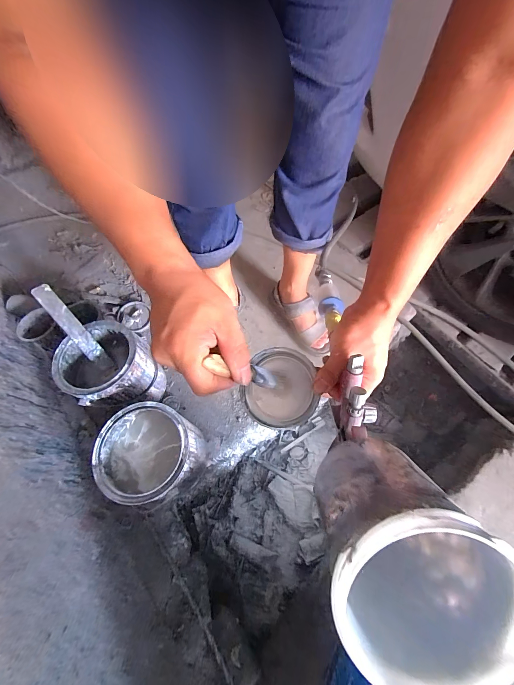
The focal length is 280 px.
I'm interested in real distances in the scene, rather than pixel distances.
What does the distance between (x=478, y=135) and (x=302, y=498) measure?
0.85 m

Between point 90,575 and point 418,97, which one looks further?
point 90,575

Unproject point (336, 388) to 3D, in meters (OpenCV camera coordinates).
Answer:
(0.092, 0.053, 0.321)

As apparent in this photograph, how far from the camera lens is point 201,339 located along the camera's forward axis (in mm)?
216

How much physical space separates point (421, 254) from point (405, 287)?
3.4 cm

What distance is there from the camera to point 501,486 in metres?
0.65

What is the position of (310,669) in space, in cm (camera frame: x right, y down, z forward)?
(10.1, 61.9, 52.8)

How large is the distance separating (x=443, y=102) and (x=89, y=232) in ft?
3.76

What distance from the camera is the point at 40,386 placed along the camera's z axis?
2.238 ft

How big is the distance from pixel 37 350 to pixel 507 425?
49.67 inches

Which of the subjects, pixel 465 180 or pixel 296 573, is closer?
pixel 465 180

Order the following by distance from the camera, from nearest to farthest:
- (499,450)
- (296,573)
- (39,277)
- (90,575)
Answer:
(90,575) → (499,450) → (296,573) → (39,277)

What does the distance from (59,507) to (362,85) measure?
0.82m

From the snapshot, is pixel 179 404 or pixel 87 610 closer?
pixel 87 610

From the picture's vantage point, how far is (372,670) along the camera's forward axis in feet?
0.45

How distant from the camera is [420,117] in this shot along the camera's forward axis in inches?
9.73

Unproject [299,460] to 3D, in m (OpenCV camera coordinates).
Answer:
(0.129, 0.362, 0.856)

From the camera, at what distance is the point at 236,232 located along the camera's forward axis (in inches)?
24.72

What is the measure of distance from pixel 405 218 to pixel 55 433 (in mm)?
749

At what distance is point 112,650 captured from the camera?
385 mm

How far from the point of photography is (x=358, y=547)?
0.446 feet

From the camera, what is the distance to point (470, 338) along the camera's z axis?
2.677 feet

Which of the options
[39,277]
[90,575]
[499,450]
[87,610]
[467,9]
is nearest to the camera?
[467,9]
